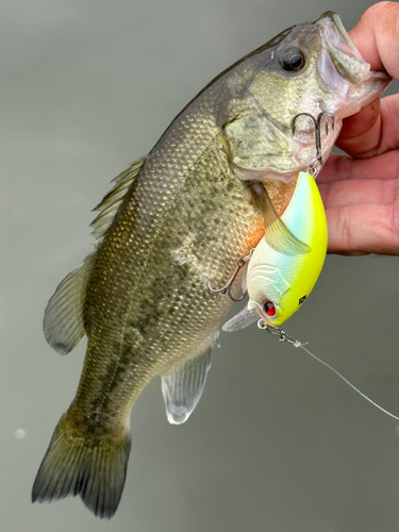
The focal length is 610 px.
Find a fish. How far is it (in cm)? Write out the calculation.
Pixel: (185, 246)
Opposite edges: (40, 501), (330, 12)
Apparent size = sqrt((330 - 40)**2 + (501 - 12)**2) = 569 px
Physical size ~ 24.0 cm
Distance = focal length * physical size / apparent size = 610 * 24.0 / 569 = 25.7 cm
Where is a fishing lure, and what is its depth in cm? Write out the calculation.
Pixel: (285, 268)
Opposite edges: (240, 328), (317, 187)
Apparent size = sqrt((317 - 240)**2 + (328 - 187)**2) = 161 px
Physical size ~ 6.1 cm
Distance = focal length * physical size / apparent size = 610 * 6.1 / 161 = 23.1 cm
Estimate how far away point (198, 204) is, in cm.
24.9
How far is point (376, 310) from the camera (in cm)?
35.3
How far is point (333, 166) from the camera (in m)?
0.312
